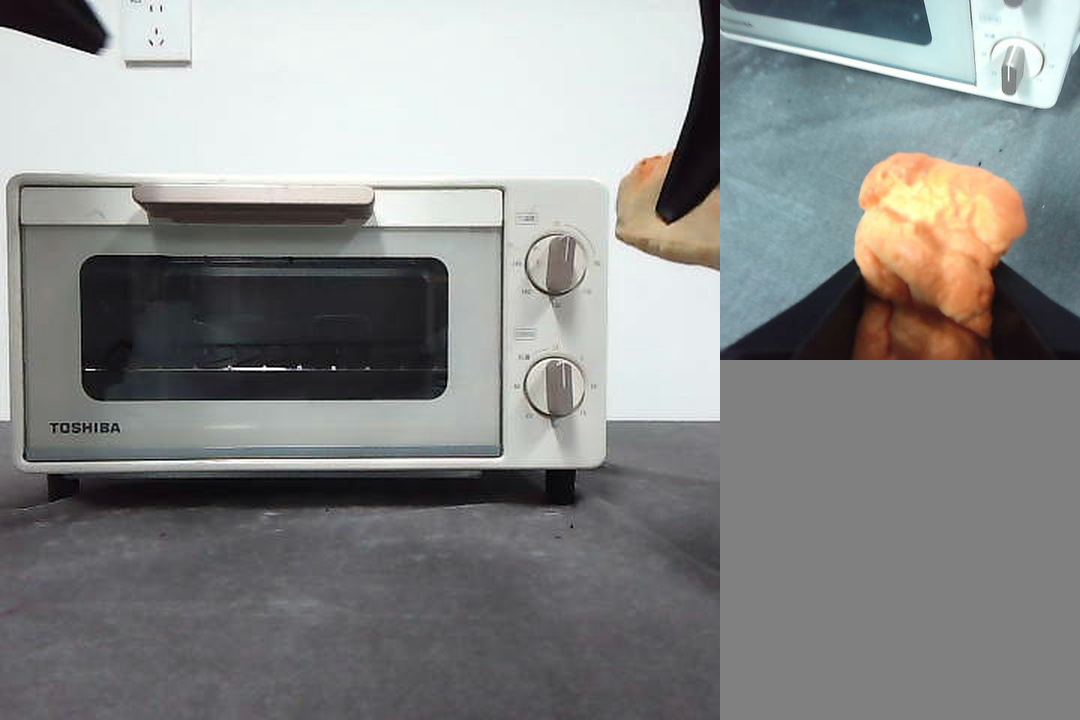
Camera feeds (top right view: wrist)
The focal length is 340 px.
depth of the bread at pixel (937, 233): 96 millimeters
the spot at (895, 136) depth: 322 millimeters
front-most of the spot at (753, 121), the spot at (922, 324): the spot at (922, 324)
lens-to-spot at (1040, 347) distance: 70 millimeters
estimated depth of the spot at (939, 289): 91 millimeters
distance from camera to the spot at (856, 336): 103 millimeters
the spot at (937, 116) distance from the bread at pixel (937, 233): 237 millimeters
